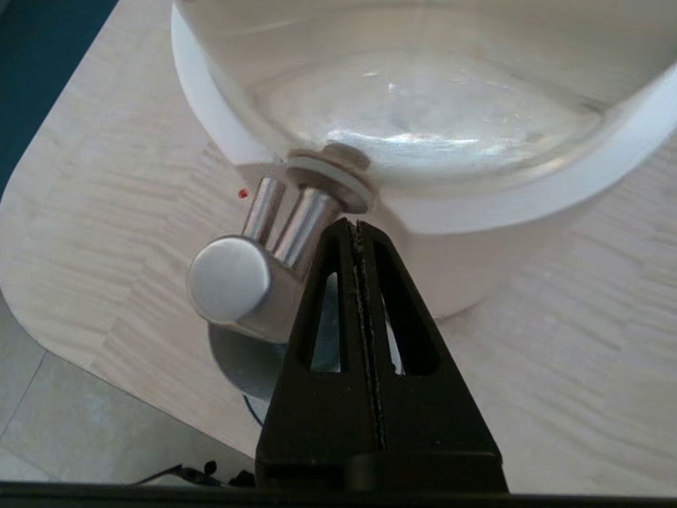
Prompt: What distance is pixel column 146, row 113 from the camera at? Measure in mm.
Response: Around 453 mm.

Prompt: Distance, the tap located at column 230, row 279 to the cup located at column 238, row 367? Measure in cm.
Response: Around 11.0 cm.

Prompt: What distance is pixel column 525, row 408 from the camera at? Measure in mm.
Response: Around 346 mm.

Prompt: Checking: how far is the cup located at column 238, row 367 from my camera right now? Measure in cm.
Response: Around 21.5 cm.

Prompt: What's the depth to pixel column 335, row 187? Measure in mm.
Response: Around 134 mm.

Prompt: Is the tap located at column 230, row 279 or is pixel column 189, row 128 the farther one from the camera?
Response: Pixel column 189, row 128.

